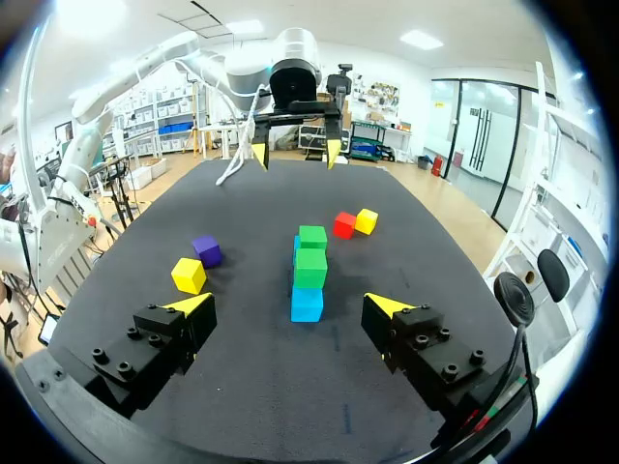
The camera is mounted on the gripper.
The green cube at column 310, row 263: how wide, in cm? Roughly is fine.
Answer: 3 centimeters
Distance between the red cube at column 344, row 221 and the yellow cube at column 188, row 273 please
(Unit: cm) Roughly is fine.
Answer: 24 centimeters
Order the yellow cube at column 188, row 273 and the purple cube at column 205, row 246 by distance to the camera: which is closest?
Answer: the yellow cube
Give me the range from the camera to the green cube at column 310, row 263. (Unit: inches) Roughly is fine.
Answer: 8 inches
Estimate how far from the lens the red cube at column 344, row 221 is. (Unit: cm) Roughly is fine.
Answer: 32 centimeters
